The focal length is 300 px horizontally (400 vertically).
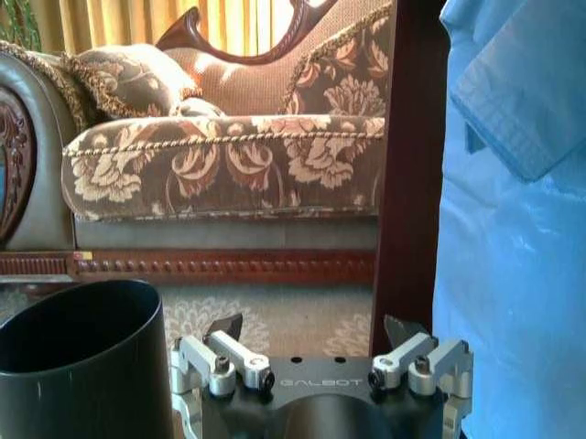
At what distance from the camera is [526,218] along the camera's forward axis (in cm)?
21.5

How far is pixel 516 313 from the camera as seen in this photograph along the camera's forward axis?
9.04 inches

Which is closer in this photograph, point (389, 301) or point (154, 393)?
point (154, 393)

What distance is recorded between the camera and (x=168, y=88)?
43.68 inches

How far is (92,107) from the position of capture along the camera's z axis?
0.953 metres

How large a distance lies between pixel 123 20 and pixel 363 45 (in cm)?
183.4

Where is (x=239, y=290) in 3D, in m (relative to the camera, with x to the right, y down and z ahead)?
(-0.203, 0.176, 1.069)

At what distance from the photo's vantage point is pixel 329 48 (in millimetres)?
1433

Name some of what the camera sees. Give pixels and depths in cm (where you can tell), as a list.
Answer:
- trash bin [82, 351]
- garbage bag [513, 230]: 22.8 cm

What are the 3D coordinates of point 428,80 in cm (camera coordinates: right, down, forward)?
(23.8, -19.4, 52.9)

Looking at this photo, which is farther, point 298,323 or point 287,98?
point 287,98

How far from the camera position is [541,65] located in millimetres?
159

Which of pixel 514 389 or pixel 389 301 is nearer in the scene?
pixel 514 389

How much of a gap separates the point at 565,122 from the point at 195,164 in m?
0.804

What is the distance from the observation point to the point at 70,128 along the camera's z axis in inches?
35.15

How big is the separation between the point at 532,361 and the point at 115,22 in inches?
108.00

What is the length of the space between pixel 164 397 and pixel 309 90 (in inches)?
45.86

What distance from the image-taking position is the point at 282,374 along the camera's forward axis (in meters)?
0.132
